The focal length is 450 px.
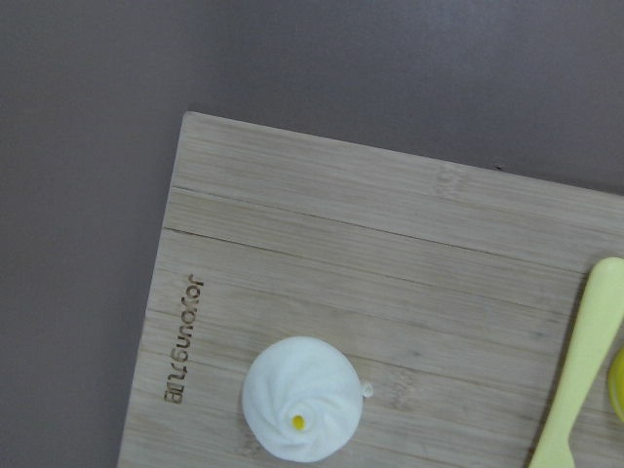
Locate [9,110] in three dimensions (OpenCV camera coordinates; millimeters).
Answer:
(-175, -70, 259)

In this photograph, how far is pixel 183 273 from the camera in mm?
243

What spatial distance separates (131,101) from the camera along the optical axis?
0.256 m

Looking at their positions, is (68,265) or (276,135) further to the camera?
(68,265)

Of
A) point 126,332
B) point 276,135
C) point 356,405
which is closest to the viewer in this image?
point 356,405

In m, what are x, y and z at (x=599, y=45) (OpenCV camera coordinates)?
(0.154, -0.101, 0.241)

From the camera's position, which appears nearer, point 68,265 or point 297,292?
point 297,292

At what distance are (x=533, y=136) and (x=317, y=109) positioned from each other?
11.9 centimetres

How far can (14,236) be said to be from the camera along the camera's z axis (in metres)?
0.261

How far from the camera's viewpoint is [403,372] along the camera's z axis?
0.237 m

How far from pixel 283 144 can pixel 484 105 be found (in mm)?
111

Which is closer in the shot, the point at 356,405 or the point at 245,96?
the point at 356,405

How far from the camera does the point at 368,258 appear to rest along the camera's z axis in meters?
0.237

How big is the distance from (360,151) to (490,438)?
0.540 ft

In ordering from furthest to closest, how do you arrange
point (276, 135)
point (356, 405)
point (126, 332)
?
1. point (126, 332)
2. point (276, 135)
3. point (356, 405)

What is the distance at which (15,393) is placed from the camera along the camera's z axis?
0.264 meters

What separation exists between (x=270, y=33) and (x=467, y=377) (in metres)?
0.214

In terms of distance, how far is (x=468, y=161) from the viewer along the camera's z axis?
0.247m

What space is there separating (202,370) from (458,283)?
14.4 centimetres

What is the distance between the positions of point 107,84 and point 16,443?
21.7 cm

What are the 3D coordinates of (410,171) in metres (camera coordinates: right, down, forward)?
(0.051, -0.032, 0.235)

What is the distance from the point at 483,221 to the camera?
0.233 meters

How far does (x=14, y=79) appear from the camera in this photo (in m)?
0.258
